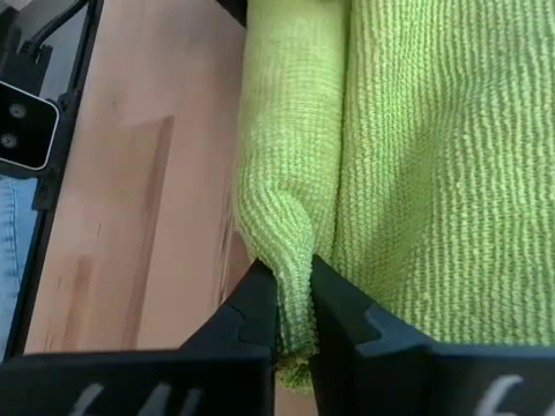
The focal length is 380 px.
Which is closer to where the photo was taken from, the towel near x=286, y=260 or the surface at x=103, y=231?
The towel near x=286, y=260.
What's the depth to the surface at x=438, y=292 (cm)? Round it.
10cm.
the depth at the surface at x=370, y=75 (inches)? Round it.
5in.
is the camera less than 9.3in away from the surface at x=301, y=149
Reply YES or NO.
YES.
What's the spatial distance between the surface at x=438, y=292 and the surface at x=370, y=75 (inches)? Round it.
3in.
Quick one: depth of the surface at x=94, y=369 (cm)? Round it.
3cm.
